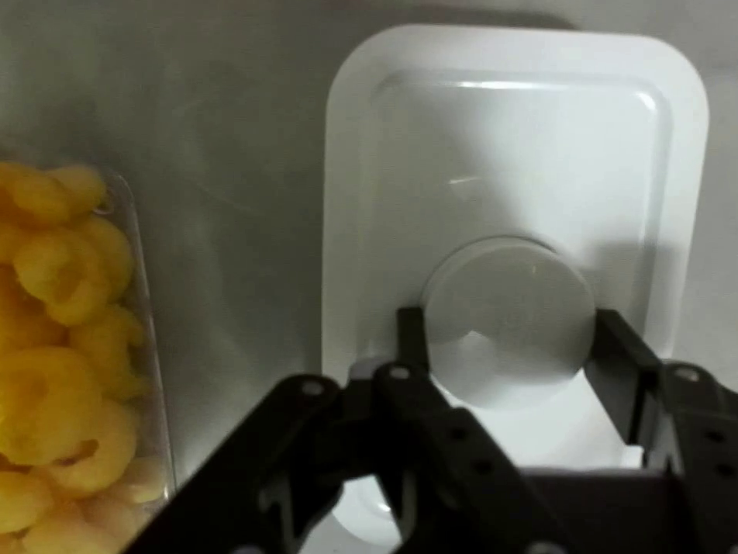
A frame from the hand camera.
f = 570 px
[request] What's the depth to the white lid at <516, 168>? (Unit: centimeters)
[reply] 16.1 centimeters.
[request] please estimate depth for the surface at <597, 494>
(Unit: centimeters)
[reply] 8.9 centimeters.
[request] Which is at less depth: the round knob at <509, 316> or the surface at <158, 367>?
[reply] The round knob at <509, 316>.
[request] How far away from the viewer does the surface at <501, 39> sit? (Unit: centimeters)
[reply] 14.9 centimeters.
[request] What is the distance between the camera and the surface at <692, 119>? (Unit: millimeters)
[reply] 156 millimeters.
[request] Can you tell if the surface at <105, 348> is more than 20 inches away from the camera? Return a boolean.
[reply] False
